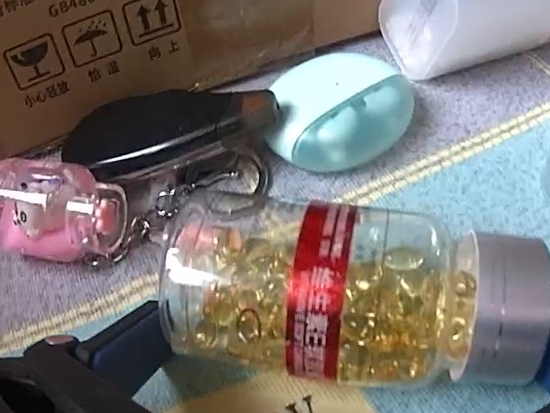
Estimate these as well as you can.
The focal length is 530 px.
For the shortest reach from an image edge to the black key fob, should the arm enter from the left or right edge?
Answer: left
From the camera's view, which way should the pink keychain charm not be slid if it is meant to get closer to the capsule bottle located at x=351, y=294 sideways: left or right?
Answer: left
When shrinking the frame from the right edge only, which survives the crop longest, the pink keychain charm or the capsule bottle located at x=351, y=294?
Answer: the pink keychain charm
